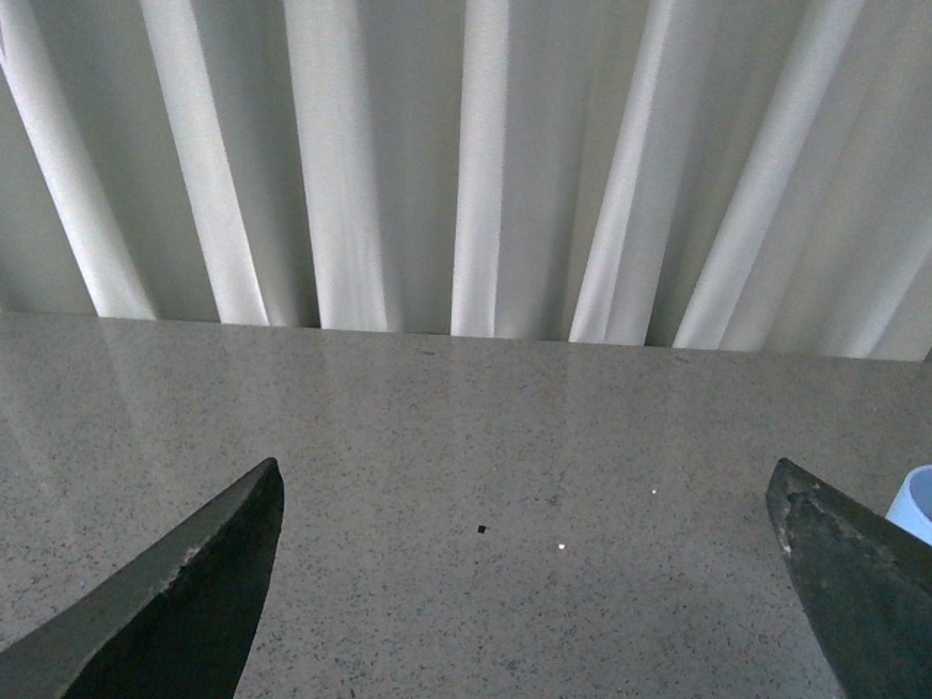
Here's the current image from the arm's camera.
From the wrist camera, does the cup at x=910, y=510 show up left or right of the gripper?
right

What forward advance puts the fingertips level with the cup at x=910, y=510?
15.4 cm

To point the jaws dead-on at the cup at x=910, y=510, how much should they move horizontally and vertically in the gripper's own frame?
right by 23.6 cm; down by 16.1 cm

